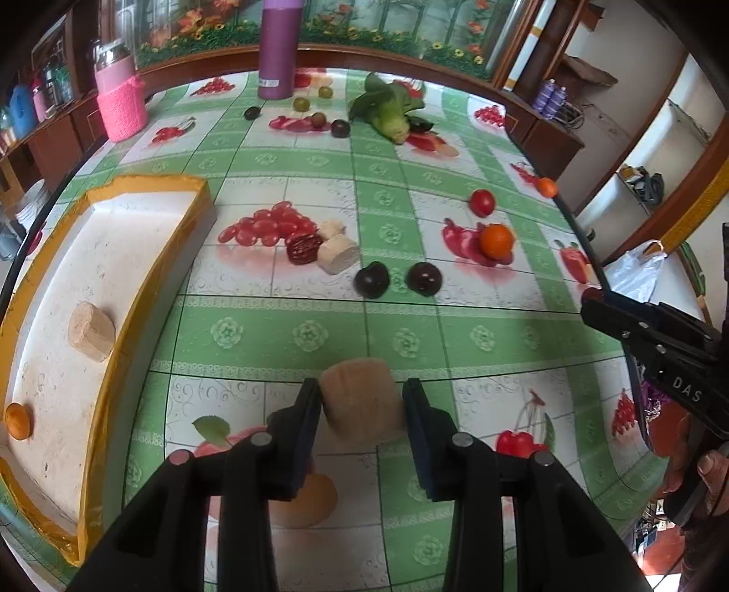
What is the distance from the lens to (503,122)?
449 mm

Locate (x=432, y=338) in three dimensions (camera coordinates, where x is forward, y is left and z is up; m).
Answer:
(0.201, -0.053, -0.018)

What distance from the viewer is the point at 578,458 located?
0.173 meters

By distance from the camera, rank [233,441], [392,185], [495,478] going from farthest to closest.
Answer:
[392,185]
[233,441]
[495,478]

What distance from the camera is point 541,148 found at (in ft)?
3.343

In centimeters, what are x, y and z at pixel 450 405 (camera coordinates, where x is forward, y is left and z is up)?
(17.9, -6.2, -6.3)

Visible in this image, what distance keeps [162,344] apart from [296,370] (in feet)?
0.323

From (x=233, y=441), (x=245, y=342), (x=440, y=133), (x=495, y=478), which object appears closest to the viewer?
(x=495, y=478)

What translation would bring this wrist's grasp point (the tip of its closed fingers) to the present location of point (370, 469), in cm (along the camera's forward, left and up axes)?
(2.1, -0.6, -6.0)

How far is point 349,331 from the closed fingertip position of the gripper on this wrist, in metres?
0.064

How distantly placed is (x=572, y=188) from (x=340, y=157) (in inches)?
62.85

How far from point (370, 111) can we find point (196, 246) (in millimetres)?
299

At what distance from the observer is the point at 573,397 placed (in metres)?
0.200

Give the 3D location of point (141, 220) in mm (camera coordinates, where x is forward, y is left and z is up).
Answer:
(196, 210, 89)

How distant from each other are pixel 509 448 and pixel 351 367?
5.93 inches

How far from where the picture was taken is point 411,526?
136mm

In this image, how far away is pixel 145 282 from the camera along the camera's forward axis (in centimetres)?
12.7

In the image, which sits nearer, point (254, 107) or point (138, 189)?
point (138, 189)

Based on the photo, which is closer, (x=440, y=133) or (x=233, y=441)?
(x=233, y=441)

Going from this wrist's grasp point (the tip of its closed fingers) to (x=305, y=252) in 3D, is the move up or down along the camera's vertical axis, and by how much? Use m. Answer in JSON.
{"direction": "up", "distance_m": 0.079}

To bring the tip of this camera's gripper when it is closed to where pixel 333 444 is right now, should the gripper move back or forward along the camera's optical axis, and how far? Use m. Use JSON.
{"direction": "forward", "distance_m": 0.024}

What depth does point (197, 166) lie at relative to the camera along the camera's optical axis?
241mm

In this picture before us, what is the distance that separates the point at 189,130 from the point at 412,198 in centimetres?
32.7

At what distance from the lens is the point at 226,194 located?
0.747ft

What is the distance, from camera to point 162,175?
170 mm

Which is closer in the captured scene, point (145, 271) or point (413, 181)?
point (145, 271)

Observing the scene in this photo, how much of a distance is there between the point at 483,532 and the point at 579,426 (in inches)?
9.43
